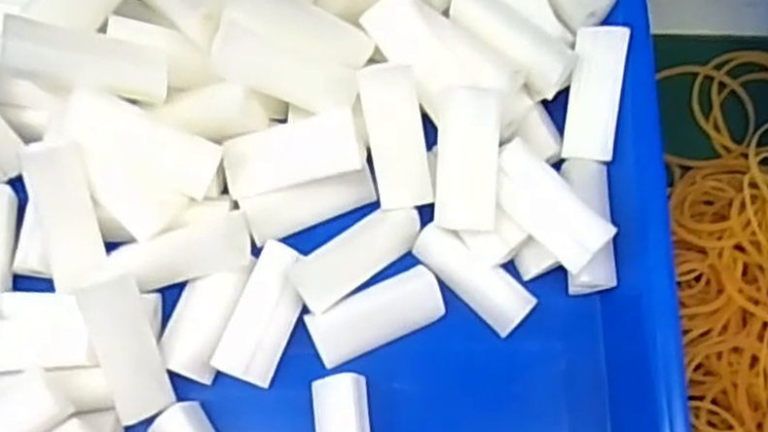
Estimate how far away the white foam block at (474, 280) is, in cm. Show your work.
Endpoints: (424, 228), (522, 321)
Physical span: about 4.7 cm
Span in the image = sqrt((522 - 424)^2 + (321 - 228)^2) = 135 px
Focal length: about 770 px
Distance from the camera = focal length * physical span / span in the image = 770 * 4.7 / 135 = 26.8 cm
